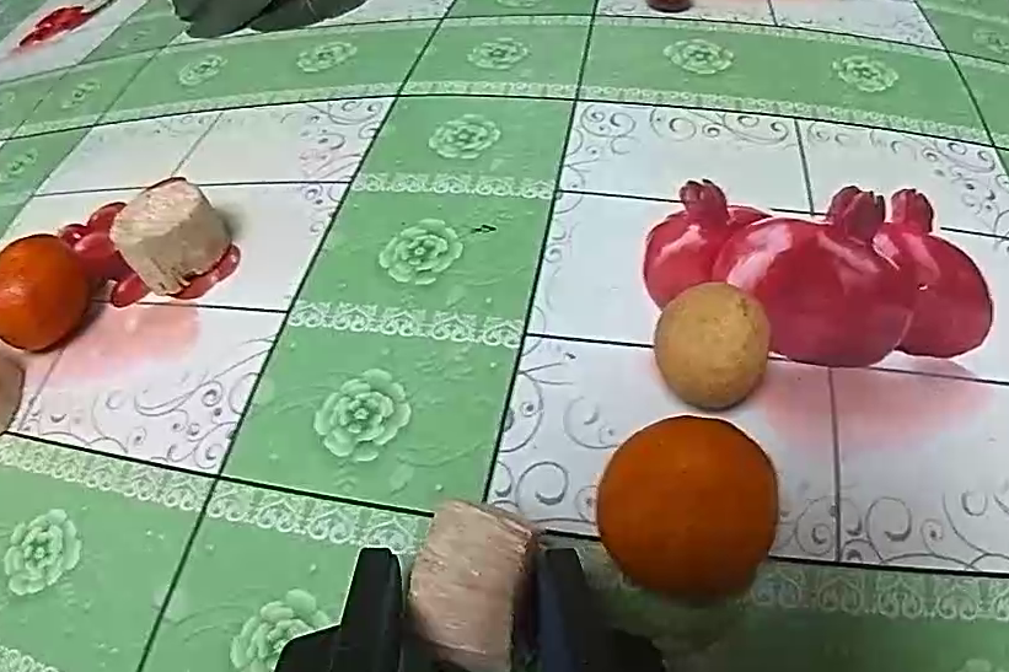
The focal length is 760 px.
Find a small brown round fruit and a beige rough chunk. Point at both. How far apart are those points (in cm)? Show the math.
Small brown round fruit: at (708, 344), depth: about 13.7 cm
Beige rough chunk: at (470, 571), depth: about 11.6 cm
Gap across the image: about 5.8 cm
Depth gap = 13.7 - 11.6 = 2.1 cm
Total distance = sqrt(gap across the image^2 + depth gap^2) = sqrt(5.8^2 + 2.1^2) = 6.2 cm
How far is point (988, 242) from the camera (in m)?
0.162
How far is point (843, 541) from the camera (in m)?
0.126
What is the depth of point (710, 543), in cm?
11.2
